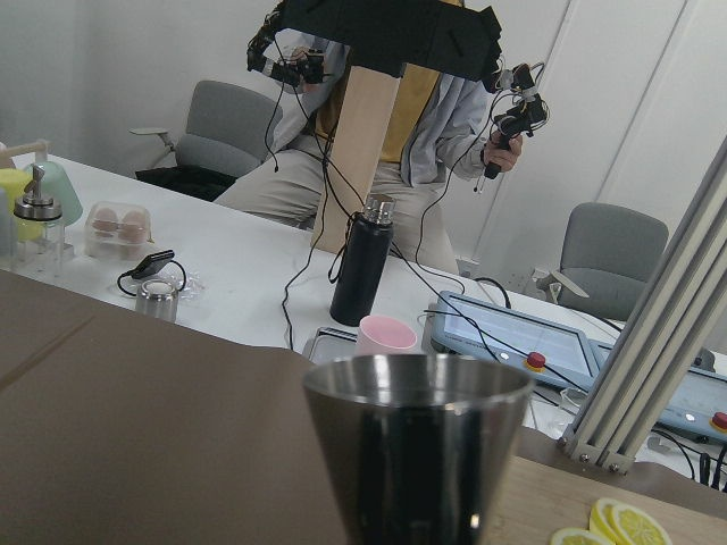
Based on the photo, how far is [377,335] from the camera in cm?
67.7

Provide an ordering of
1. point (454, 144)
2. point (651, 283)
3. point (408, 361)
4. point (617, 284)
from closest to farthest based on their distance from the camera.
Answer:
point (408, 361), point (651, 283), point (454, 144), point (617, 284)

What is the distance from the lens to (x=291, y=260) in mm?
1095

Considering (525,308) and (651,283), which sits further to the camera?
(525,308)

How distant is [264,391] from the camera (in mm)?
533

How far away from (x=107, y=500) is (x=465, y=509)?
282 mm

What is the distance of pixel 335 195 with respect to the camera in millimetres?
1130

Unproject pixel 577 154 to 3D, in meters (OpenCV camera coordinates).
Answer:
(0.936, -0.529, 2.318)

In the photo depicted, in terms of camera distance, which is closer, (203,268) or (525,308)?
(203,268)

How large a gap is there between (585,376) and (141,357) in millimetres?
707

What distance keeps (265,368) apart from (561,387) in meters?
0.544

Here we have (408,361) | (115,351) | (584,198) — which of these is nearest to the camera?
(408,361)

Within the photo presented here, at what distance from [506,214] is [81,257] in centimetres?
194.2

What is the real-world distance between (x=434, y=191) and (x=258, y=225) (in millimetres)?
549

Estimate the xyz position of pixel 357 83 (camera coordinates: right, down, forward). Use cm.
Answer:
(-1.4, -38.3, 105.3)

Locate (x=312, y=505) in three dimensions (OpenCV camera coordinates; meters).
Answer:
(-0.041, 0.184, 0.422)

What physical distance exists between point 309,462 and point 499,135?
0.974m

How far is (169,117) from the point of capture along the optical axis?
2.435 m

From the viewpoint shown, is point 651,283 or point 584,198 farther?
point 584,198

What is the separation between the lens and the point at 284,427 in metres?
0.494

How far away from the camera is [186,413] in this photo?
477 mm

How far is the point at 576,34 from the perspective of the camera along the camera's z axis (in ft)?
7.027

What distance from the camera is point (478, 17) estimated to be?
3.195 feet
